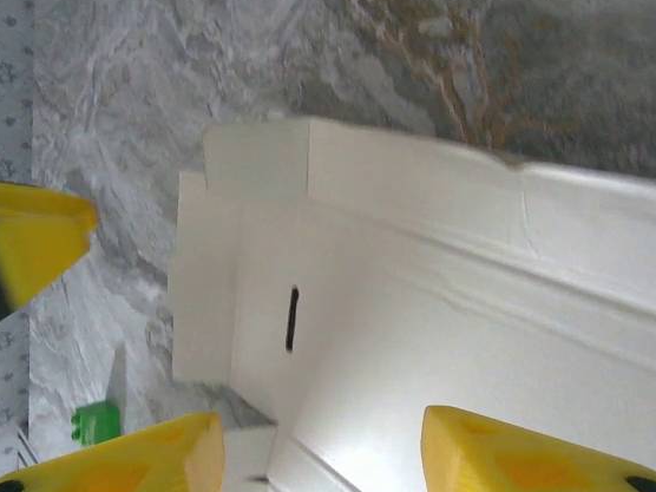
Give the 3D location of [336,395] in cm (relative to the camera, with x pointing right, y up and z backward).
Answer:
(0.5, -8.0, -24.3)

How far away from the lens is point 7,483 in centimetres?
6.3

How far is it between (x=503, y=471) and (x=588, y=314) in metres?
0.117

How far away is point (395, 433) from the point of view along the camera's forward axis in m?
0.219

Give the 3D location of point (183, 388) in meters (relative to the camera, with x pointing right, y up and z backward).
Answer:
(-0.110, -0.108, -0.344)

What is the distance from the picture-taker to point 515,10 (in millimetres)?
176

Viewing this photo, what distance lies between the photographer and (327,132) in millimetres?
239

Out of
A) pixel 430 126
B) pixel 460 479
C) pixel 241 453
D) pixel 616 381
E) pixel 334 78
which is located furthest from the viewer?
pixel 241 453

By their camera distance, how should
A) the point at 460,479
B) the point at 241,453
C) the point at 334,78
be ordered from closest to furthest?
the point at 460,479 < the point at 334,78 < the point at 241,453

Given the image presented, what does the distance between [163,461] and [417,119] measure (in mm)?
175

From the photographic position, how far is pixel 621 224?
0.512ft

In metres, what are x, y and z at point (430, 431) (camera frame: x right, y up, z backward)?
(0.019, -0.035, -0.087)

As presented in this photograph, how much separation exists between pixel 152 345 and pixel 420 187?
271 mm

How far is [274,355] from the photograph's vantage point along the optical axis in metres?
0.274

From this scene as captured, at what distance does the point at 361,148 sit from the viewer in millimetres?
225

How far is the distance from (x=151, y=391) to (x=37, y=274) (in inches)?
9.20

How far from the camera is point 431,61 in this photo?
0.200 metres

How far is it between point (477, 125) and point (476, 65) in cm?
2.4

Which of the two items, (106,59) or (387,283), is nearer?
(387,283)

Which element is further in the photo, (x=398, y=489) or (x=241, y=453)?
(x=241, y=453)

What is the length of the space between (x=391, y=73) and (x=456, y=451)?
180 millimetres

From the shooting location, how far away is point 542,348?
174mm
